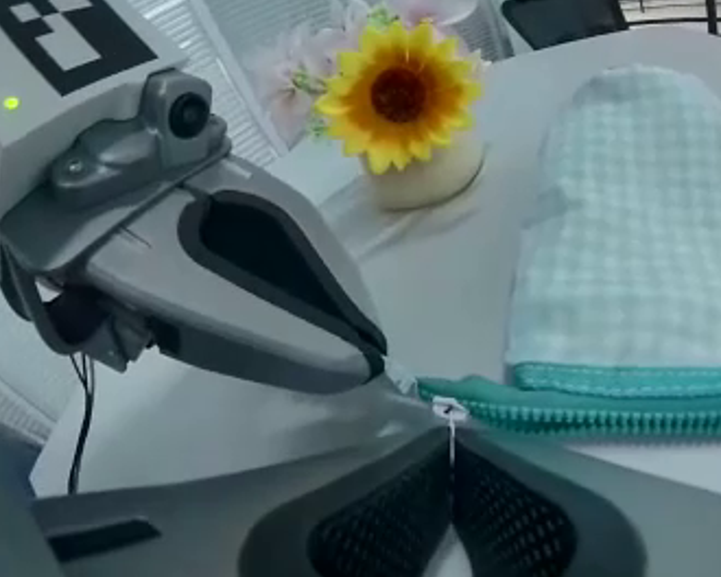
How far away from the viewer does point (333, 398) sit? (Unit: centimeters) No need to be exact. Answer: 18 cm.
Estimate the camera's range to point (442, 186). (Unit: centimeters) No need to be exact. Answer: It's roughly 26 cm from the lens.
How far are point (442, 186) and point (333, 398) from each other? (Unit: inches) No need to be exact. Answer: Roughly 7 in in a straight line.
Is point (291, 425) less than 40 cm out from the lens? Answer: yes
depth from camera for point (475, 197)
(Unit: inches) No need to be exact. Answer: 10 in.
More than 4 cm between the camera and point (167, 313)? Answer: yes
